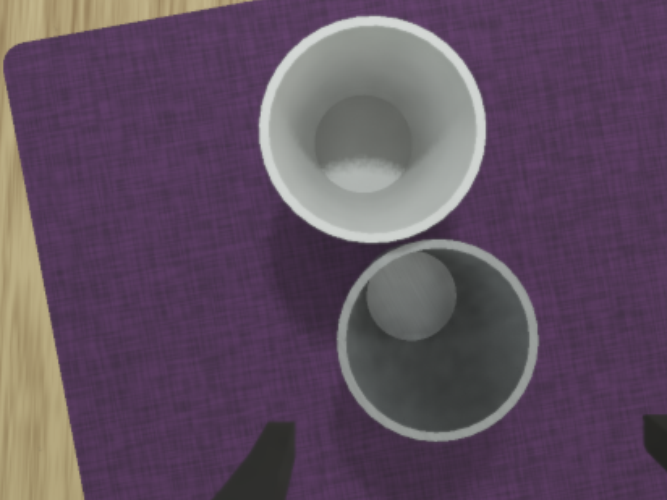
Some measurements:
In the camera picture, the jaws need to travel toward the cup @ (x=373, y=130) by going up.
Measured sideways from the fingers, the position of the spot at (x=564, y=165) is 8 cm to the right.
The camera is separated from the cup @ (x=373, y=130) by 32 cm.
From the hand's current position, the cup @ (x=373, y=130) is to the left.
Depth-wise, along the approach, the cup @ (x=437, y=340) lies in front of the fingers by 18 cm.
